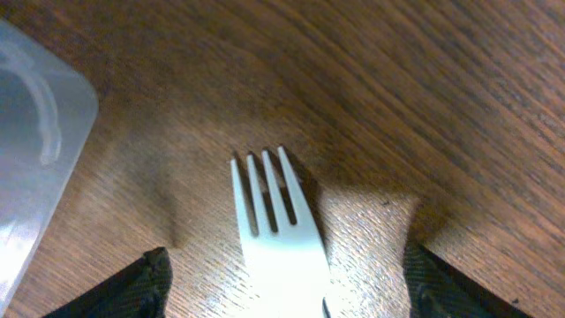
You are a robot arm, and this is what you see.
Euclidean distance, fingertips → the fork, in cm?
0.9 centimeters.
